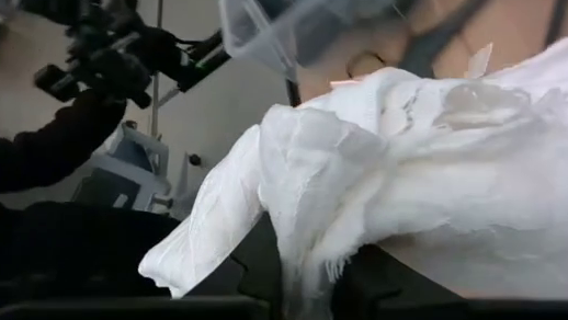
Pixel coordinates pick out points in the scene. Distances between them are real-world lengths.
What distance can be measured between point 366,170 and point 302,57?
44.6 centimetres

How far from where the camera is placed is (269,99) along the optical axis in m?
1.916

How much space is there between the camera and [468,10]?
0.440 m

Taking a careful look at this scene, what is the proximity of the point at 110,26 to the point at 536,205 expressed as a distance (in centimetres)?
61.8

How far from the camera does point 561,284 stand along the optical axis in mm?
108

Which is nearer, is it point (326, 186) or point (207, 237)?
point (326, 186)

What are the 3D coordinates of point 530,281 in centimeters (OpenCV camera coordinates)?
(7.1, 3.5, 10.7)

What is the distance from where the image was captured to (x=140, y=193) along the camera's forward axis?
1.401 meters

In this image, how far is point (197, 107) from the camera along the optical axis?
2335 millimetres

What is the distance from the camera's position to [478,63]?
0.418 m

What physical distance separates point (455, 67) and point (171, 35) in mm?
534

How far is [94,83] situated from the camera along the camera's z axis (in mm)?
551

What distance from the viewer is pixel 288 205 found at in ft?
0.275

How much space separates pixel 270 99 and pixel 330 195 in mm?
1857

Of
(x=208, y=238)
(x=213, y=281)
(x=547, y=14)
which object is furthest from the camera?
(x=547, y=14)

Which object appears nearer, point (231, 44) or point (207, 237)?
point (207, 237)

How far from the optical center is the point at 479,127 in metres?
0.104

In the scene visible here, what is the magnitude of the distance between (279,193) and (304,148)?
0.51 inches

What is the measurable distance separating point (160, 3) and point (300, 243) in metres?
3.639

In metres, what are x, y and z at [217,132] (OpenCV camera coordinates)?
(-0.405, -0.169, 2.119)

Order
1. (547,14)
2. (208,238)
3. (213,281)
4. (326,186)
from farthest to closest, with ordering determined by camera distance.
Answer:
(547,14) → (208,238) → (326,186) → (213,281)

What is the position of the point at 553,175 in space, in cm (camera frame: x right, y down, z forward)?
(7.3, 0.4, 10.0)

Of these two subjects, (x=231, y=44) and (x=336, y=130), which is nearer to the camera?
(x=336, y=130)
